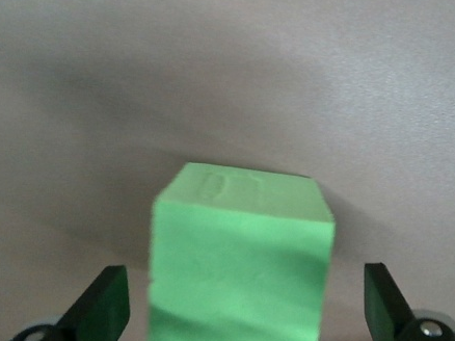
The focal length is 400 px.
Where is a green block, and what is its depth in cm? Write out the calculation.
Location: (242, 238)
Endpoints: (150, 261), (326, 280)
Apparent size = √((326 − 150)² + (280 − 261)²) = 177 px
Actual size ≈ 5.7 cm
Distance from the camera = focal length × actual size ÷ apparent size = 400 × 5.7 ÷ 177 = 12.9 cm
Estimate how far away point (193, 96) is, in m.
0.18
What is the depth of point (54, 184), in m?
0.18
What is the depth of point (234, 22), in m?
0.18
